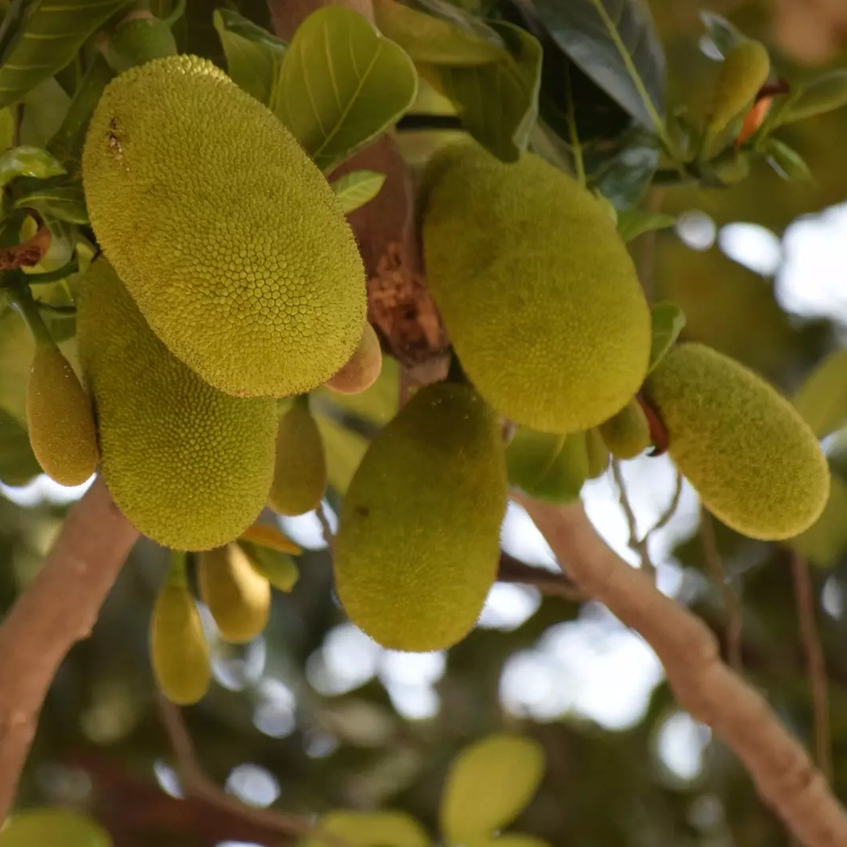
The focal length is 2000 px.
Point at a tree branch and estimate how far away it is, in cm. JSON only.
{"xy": [21, 675], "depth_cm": 172.8}
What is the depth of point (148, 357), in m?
1.28
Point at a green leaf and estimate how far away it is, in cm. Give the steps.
Position in the image: (499, 93)
Endpoints: (488, 149), (513, 25)
Size in the image = √((513 - 488)² + (149 - 25)²) = 126 px
Actual size ≈ 9.3 cm
Distance from the camera = focal length × actual size / size in the image = 2000 × 9.3 / 126 = 147.6 cm
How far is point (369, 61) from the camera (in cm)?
132.3
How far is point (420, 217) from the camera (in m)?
1.50
